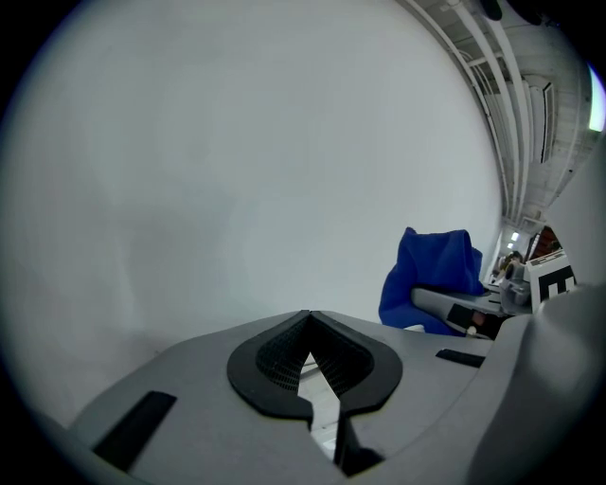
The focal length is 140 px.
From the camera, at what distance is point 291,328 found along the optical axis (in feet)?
0.27

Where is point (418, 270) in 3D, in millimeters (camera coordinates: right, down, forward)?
(125, 32, 134)

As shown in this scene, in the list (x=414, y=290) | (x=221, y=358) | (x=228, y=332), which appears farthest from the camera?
(x=414, y=290)

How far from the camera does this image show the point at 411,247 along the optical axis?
0.14 metres

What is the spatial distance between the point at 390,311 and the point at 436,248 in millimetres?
92

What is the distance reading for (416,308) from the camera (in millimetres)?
129

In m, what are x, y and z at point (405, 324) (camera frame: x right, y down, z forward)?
(0.115, 0.096, 0.132)

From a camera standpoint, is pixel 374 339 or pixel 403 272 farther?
pixel 403 272

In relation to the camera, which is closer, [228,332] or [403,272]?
[228,332]

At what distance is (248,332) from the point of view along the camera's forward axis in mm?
71

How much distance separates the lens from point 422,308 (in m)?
0.12

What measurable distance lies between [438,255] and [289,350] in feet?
0.53

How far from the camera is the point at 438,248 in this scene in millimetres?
116

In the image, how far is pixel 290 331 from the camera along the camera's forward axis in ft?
0.27

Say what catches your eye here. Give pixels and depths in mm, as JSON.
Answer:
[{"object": "cloth", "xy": [431, 276], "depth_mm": 119}]

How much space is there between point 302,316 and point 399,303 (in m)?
0.13

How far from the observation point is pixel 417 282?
135 mm
